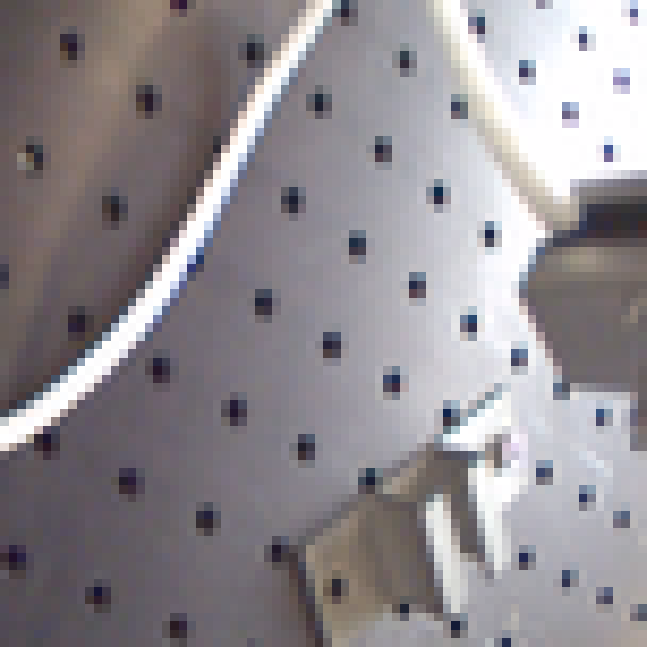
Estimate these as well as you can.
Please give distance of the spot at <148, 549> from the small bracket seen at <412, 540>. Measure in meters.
0.077m.

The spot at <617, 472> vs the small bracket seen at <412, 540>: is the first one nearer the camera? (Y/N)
N.

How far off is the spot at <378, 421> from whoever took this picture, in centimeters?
27.9cm.

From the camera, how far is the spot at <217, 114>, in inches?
9.8in.

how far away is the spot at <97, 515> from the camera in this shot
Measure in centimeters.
23.1cm.

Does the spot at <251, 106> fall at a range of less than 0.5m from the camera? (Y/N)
Y.

